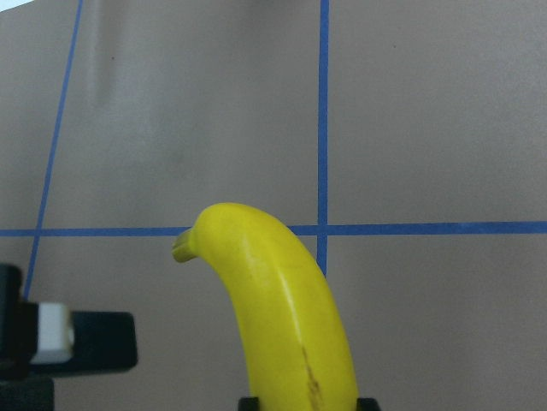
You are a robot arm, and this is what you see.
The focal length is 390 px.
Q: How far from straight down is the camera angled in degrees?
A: 26 degrees
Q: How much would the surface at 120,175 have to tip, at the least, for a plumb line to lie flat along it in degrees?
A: 90 degrees
